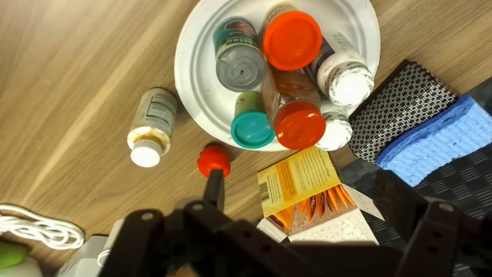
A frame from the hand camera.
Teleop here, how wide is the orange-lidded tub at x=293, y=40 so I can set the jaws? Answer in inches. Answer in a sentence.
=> Width-wise, the orange-lidded tub at x=293, y=40 comes in at 2 inches.
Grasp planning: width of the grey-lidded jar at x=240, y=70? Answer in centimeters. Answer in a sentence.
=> The width of the grey-lidded jar at x=240, y=70 is 4 centimeters.
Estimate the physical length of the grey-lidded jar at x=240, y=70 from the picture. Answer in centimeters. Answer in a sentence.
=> The estimated length of the grey-lidded jar at x=240, y=70 is 7 centimeters.
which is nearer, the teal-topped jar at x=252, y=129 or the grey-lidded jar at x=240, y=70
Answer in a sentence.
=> Checking the teal-topped jar at x=252, y=129 against the grey-lidded jar at x=240, y=70, the one with less depth is the grey-lidded jar.
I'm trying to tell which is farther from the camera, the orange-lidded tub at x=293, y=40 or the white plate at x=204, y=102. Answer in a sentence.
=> Between the orange-lidded tub at x=293, y=40 and the white plate at x=204, y=102, the one lying at greater depth is the white plate.
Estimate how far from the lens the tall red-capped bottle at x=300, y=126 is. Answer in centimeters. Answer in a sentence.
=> The depth of the tall red-capped bottle at x=300, y=126 is 24 centimeters.
